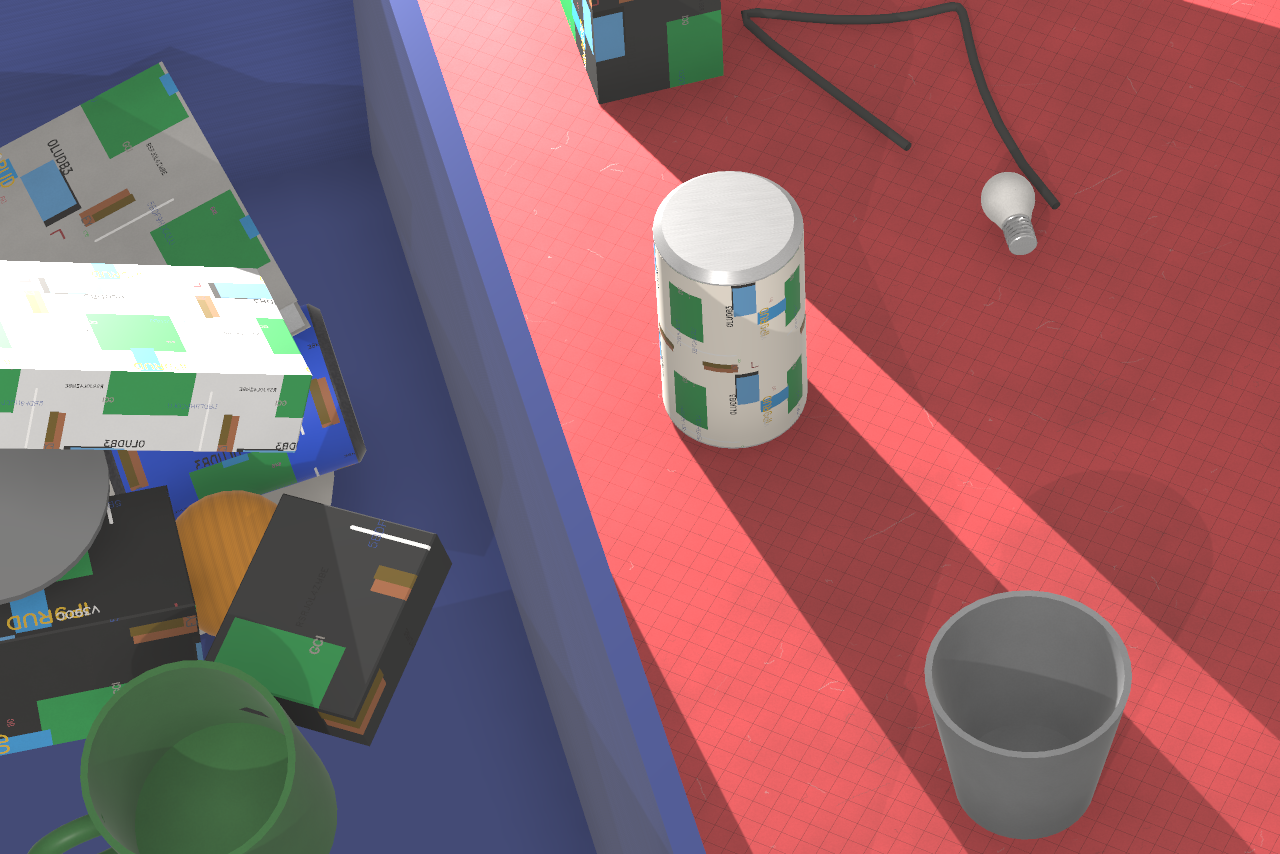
Question: What is the distance between the camera and the cup at (1027, 708)? Reply in plain English.
Answer: Looks like 2.11m.

Question: What is the distance between the camera and the point at (37, 411)? Reply in plain English.
Answer: Looks like 1.98m.

Question: What is the distance between the camera and the box at (332, 614)? Reply in plain English.
Answer: Looks like 1.98m.

Question: What is the distance between the camera and the point at (583, 184)? Reply in plain English.
Answer: Looks like 2.32m.

Question: What is the distance between the camera and the bulb at (1011, 209)? Reply in plain English.
Answer: Looks like 2.28m.

Question: What is the distance between the camera and the point at (611, 701)? Reply in plain English.
Answer: Looks like 1.90m.

Question: How far does the camera sit from the point at (1208, 19)? Reply in plain English.
Answer: About 2.37m from the camera.

Question: Need depth of the point at (390, 1) from the camera. Reply in plain English.
Answer: 2.10m, roughly.

